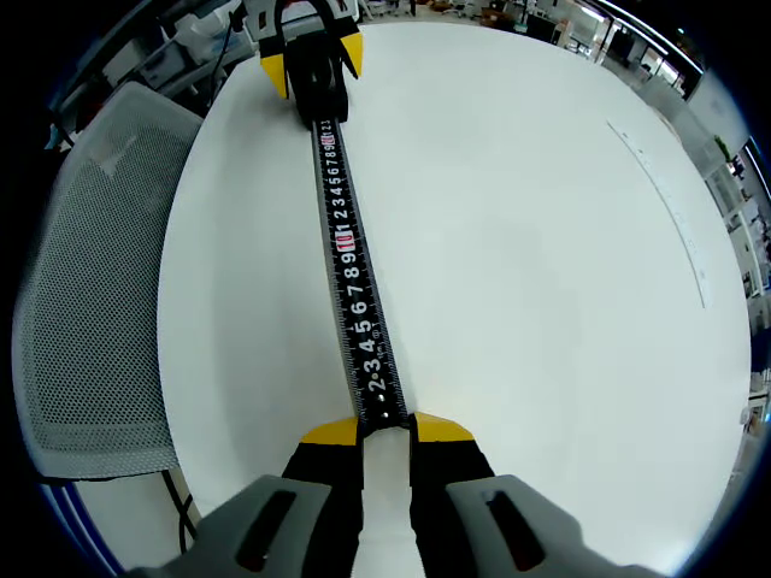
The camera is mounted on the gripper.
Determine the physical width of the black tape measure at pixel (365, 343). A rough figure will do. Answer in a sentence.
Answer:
Edge to edge, the black tape measure at pixel (365, 343) spans 2 cm.
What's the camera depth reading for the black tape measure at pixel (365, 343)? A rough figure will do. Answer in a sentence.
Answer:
The distance from the camera to the black tape measure at pixel (365, 343) comes out to 12 cm.
